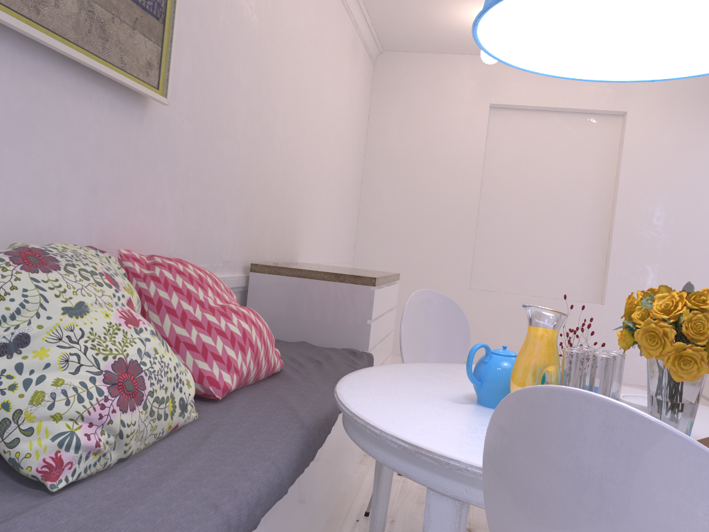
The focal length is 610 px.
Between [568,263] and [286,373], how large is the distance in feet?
14.0

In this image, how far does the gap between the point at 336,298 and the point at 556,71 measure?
1853mm

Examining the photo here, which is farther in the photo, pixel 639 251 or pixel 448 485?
pixel 639 251

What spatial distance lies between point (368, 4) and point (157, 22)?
3.30m

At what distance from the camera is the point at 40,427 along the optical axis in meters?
1.12

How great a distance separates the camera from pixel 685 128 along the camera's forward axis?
5521 mm

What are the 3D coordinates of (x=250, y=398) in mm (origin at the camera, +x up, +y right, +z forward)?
(-407, -320, 1885)

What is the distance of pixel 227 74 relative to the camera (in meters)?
2.72

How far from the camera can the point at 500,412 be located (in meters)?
0.85

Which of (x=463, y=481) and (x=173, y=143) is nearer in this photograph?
(x=463, y=481)

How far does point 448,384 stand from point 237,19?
1.94m

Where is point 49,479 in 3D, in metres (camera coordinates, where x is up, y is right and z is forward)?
(-0.38, -0.54, 1.08)

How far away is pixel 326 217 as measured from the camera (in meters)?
4.80

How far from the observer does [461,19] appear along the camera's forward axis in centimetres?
504

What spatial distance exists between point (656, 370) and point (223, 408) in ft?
3.66

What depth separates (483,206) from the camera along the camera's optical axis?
5.99 m

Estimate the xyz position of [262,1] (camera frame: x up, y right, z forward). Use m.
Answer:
(1.30, -0.45, 3.02)

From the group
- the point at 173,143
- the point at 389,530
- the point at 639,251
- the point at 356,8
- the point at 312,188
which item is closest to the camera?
the point at 389,530

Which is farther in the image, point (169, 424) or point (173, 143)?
point (173, 143)

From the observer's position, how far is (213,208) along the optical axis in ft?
8.95

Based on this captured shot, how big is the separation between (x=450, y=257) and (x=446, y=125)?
1.27 m

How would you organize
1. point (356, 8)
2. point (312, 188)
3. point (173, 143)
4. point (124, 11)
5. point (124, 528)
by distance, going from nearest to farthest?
1. point (124, 528)
2. point (124, 11)
3. point (173, 143)
4. point (312, 188)
5. point (356, 8)

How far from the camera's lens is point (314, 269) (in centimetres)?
317
